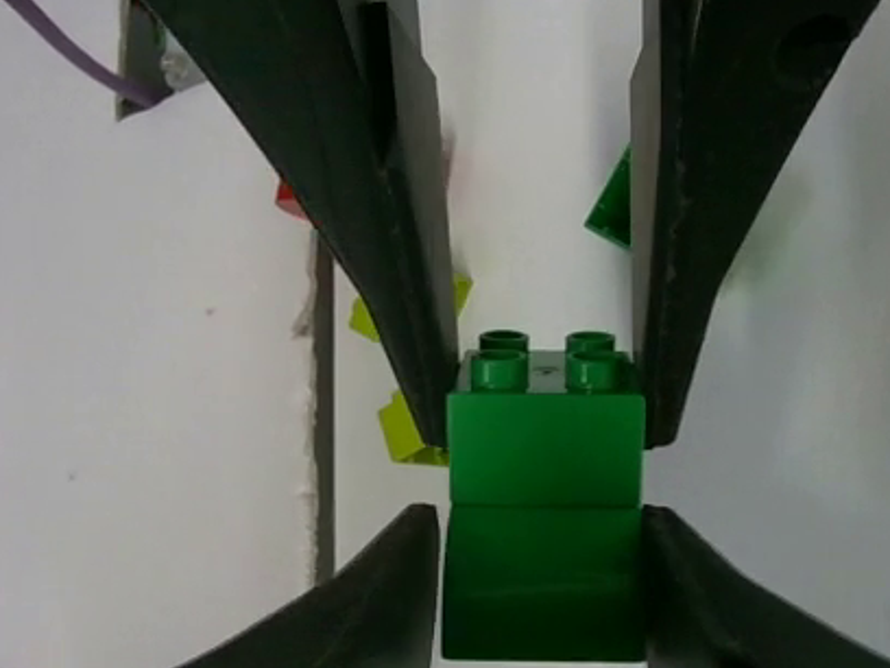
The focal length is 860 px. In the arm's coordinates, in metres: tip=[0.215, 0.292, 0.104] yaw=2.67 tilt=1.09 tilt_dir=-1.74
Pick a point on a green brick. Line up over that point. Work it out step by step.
Green brick: at (539, 579)
Spot straight below the gripper: (536, 530)
Error right in the image ≈ 0.007 m
Error up in the image ≈ -0.008 m
Image right, in the arm's axes = (cos(yaw), sin(yaw)) = (cos(2.67), sin(2.67)) = (-0.891, 0.454)
Image up, in the arm's axes = (-sin(yaw), cos(yaw)) = (-0.454, -0.891)
Move = error right × image right + error up × image up = 0.007 × (-0.891, 0.454) + (-0.008) × (-0.454, -0.891) = (-0.003, 0.010) m
Goal = tip + move = (0.215, 0.292) + (-0.003, 0.010) = (0.212, 0.302) m
Distance to move = √((-0.003)² + 0.010²) = 0.010 m
Lined up before the move (within 0.02 m)? 0.010 < 0.02, so yes
